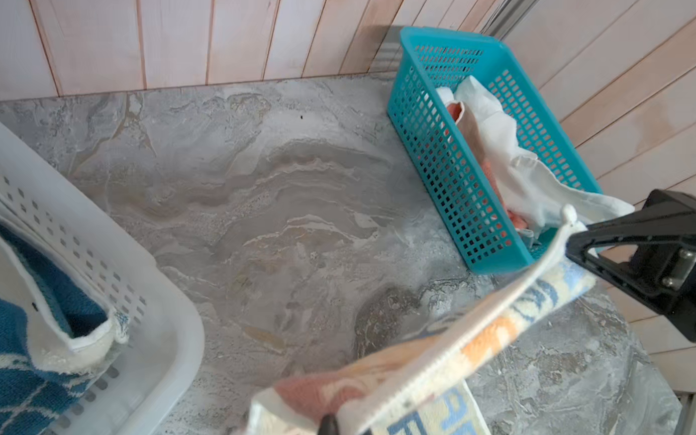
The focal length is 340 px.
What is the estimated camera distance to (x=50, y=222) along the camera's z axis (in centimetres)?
20.0

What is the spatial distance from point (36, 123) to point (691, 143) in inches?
33.47

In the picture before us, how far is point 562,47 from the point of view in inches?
24.84

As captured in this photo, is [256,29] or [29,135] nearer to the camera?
[29,135]

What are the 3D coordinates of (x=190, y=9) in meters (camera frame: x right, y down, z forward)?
(-0.155, -0.190, 0.344)

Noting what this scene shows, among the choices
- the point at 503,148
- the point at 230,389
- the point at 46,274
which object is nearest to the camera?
the point at 46,274

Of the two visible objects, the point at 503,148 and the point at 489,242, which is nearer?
the point at 489,242

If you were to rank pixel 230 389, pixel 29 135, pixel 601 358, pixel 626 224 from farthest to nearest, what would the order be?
pixel 601 358, pixel 29 135, pixel 230 389, pixel 626 224

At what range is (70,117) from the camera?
324mm

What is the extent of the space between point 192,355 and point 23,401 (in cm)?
12.1

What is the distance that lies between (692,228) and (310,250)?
307mm

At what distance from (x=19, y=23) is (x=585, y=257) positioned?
469 mm

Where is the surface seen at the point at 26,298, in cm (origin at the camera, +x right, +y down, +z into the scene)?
(-19.5, 4.6, 19.9)

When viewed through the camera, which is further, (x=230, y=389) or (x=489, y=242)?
(x=489, y=242)

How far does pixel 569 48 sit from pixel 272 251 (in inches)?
24.73

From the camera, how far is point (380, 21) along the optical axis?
1.679 ft

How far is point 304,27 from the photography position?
0.441 meters

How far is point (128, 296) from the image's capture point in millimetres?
204

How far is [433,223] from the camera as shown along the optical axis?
1.574ft

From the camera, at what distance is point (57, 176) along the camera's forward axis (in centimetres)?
20.1

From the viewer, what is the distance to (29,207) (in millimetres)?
200

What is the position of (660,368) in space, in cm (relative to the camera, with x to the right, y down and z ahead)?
(59.7, 27.2, 63.5)

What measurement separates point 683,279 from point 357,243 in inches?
10.99
